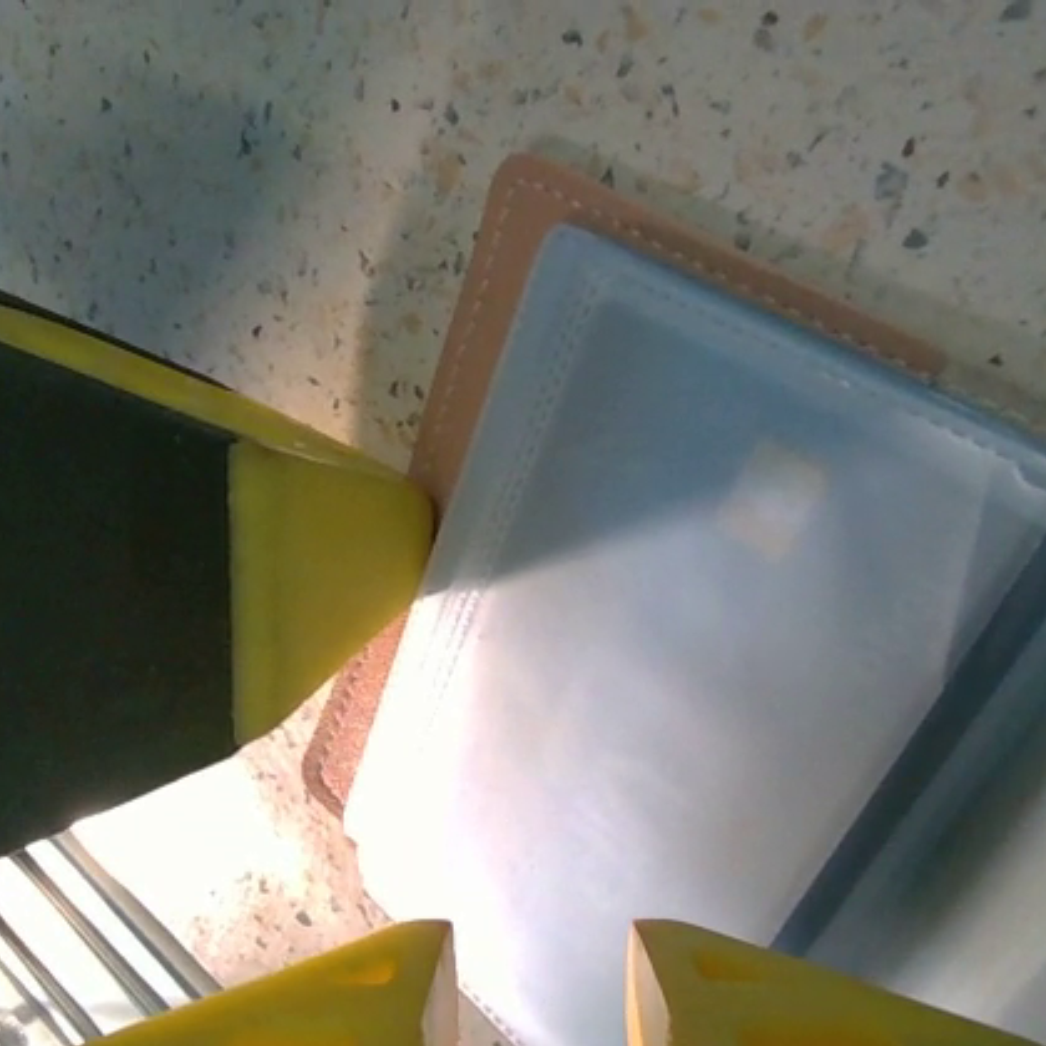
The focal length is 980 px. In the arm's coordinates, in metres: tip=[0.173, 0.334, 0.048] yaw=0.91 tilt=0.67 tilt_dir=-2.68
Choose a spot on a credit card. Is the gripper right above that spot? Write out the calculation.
Credit card: at (947, 748)
Where the gripper would land: (673, 865)
Error right in the picture ≈ 0.029 m
Error up in the picture ≈ 0.020 m
Picture right, in the arm's axes = (cos(yaw), sin(yaw)) = (cos(0.91), sin(0.91)) = (0.614, 0.790)
Picture up, in the arm's axes = (-sin(yaw), cos(yaw)) = (-0.790, 0.614)
Move = error right · picture right + error up · picture up = 0.029 · (0.614, 0.790) + 0.020 · (-0.790, 0.614) = (0.002, 0.035) m
Goal = tip + move = (0.173, 0.334) + (0.002, 0.035) = (0.175, 0.369) m
Distance to move = √(0.002² + 0.035²) = 0.035 m
Lined up (within 0.02 m)? 0.035 ≥ 0.02, so no
